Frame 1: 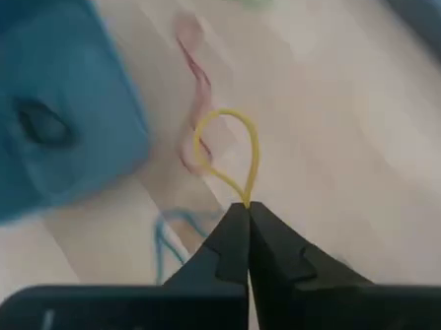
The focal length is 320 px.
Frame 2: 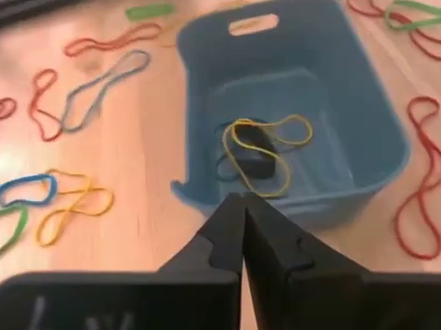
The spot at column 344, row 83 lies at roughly 27.0 centimeters from the camera.
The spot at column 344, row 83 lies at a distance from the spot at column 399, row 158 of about 10.9 centimeters.
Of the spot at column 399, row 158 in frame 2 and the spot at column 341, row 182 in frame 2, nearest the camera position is the spot at column 399, row 158 in frame 2.
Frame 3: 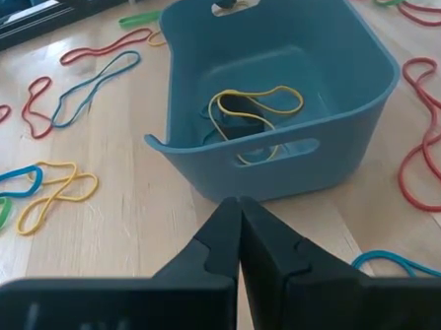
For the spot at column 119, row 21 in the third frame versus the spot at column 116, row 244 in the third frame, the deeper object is the spot at column 119, row 21 in the third frame.
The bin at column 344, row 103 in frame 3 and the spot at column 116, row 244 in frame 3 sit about 20.0 centimeters from each other.
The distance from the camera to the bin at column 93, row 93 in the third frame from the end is 29.4 centimeters.
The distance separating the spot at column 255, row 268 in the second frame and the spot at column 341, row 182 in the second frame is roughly 19.0 centimeters.
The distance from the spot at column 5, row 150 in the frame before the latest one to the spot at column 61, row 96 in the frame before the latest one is 9.3 centimeters.
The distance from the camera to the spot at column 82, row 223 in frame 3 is 25.7 centimeters.
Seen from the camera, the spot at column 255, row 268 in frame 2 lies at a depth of 8.8 centimeters.
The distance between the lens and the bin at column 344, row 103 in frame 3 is 24.2 centimeters.
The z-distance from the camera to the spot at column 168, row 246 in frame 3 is 22.4 centimeters.
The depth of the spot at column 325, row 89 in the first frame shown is 30.0 centimeters.
